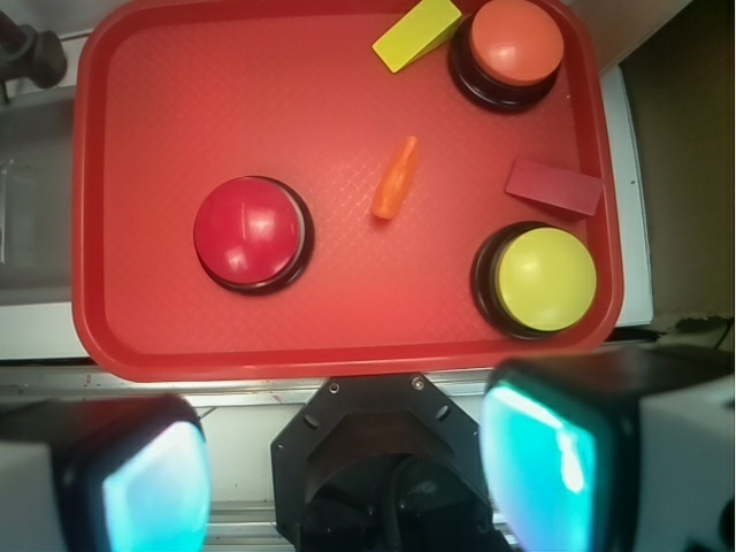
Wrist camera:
<question>In this picture, how far from the camera is the orange button located at <516, 47>?
[A] 7.8 cm [B] 17.1 cm [C] 25.3 cm [D] 11.6 cm</question>
<answer>[C] 25.3 cm</answer>
<question>What's the distance to the surface at <43, 145> from the camera position?
[A] 15.8 cm [B] 8.7 cm [C] 28.6 cm</question>
<answer>[C] 28.6 cm</answer>
<question>I'd like the distance from the camera to the surface at <377, 227>.
[A] 28.6 cm [B] 13.5 cm</question>
<answer>[A] 28.6 cm</answer>
<question>In this picture, how far from the camera is the surface at <76, 342>?
[A] 57.7 cm [B] 27.9 cm</question>
<answer>[B] 27.9 cm</answer>
<question>So how far away from us is the surface at <445, 171> in this picture?
[A] 75.2 cm [B] 46.6 cm [C] 28.9 cm [D] 121.4 cm</question>
<answer>[C] 28.9 cm</answer>
<question>I want to know how far the surface at <194, 294> is from the camera.
[A] 28.0 cm [B] 13.8 cm</question>
<answer>[A] 28.0 cm</answer>
<question>If I drew a straight line from the surface at <377, 227> to the orange button located at <516, 47>, how long would it be?
[A] 15.9 cm [B] 32.5 cm [C] 3.8 cm [D] 7.8 cm</question>
<answer>[A] 15.9 cm</answer>
